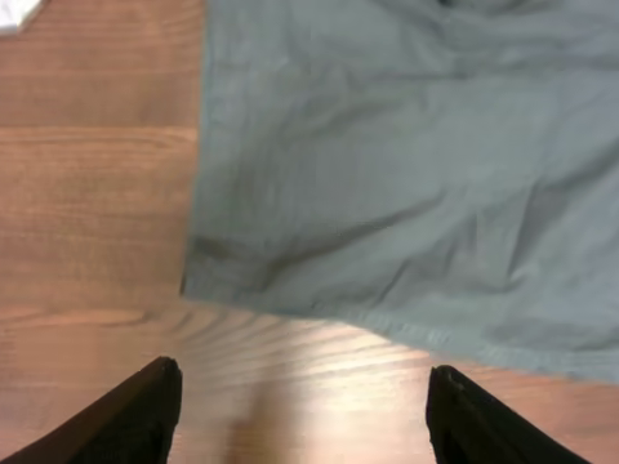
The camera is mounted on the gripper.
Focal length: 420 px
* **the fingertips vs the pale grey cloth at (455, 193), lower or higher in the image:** lower
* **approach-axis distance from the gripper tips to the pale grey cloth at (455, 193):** 10 in
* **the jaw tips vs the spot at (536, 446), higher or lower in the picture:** higher
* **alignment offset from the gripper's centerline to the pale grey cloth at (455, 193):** right: 5 in, down: 2 in
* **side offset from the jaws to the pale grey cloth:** right: 5 in
